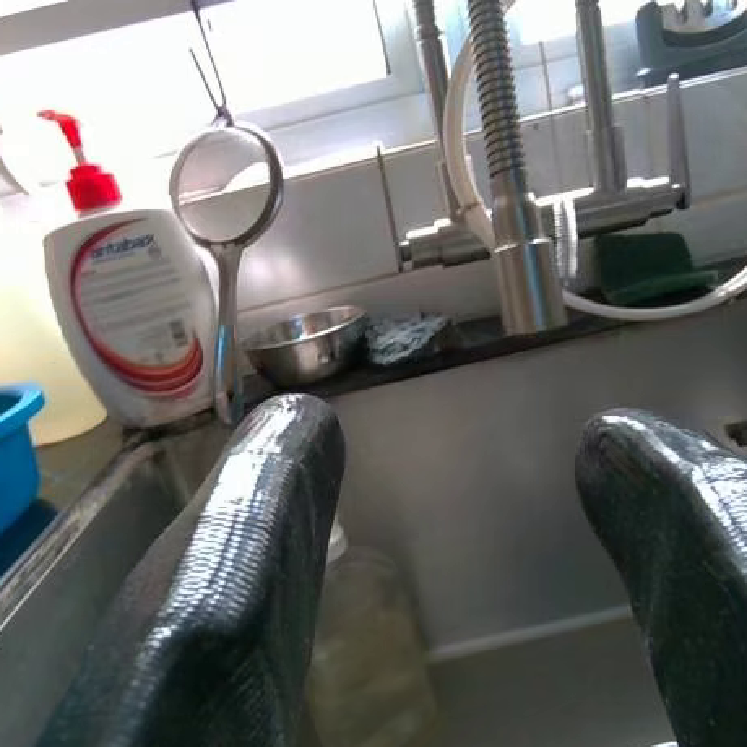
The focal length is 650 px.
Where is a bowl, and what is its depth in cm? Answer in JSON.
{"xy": [309, 348], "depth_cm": 41.0}
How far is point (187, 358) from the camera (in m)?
0.404
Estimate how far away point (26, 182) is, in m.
0.394
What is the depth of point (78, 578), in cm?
29.6
